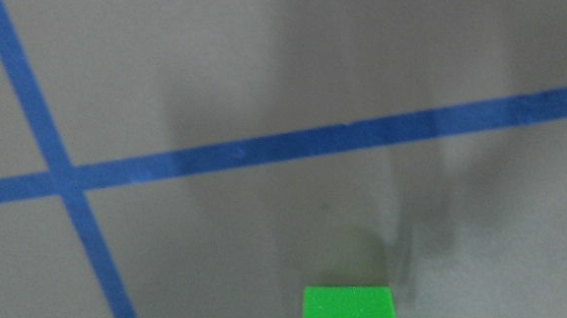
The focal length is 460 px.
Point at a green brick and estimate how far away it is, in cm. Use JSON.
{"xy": [349, 311], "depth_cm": 15.5}
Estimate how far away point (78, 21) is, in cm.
15.3
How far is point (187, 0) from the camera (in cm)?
14.7
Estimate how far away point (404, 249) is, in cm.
16.6
